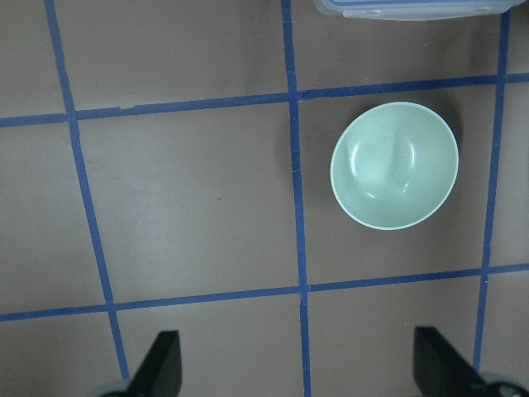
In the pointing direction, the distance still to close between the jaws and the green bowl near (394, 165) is 30 centimeters.
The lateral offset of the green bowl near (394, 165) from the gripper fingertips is 14 centimeters right.
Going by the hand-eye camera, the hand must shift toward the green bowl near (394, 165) up.
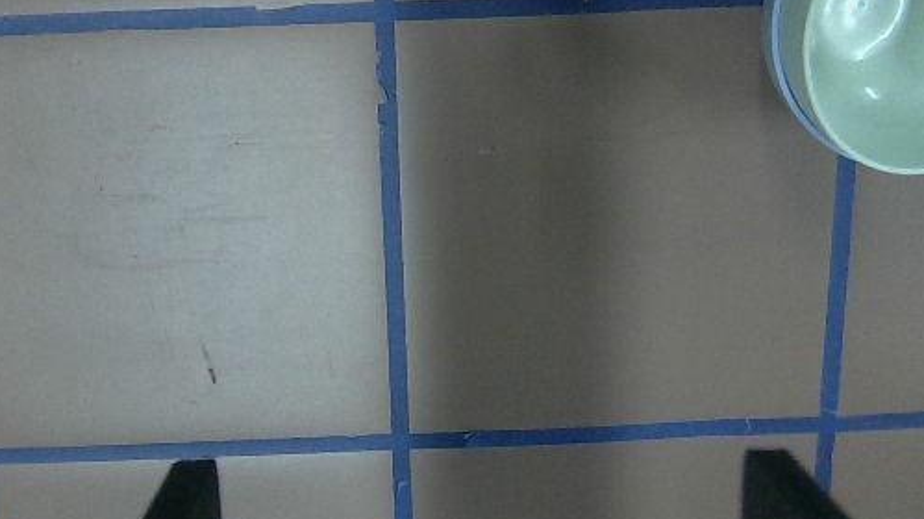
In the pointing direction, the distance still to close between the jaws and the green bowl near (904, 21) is 28 centimeters.
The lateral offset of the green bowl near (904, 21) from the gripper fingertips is 23 centimeters right.
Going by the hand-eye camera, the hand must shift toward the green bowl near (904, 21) up.
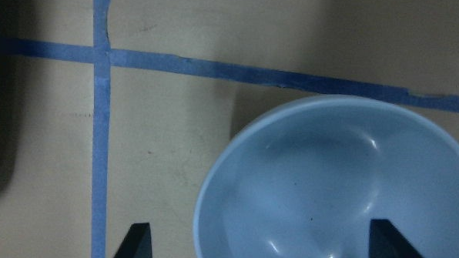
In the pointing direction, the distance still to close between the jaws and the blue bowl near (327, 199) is 5 centimeters.
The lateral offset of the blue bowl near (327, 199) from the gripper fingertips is 4 centimeters right.
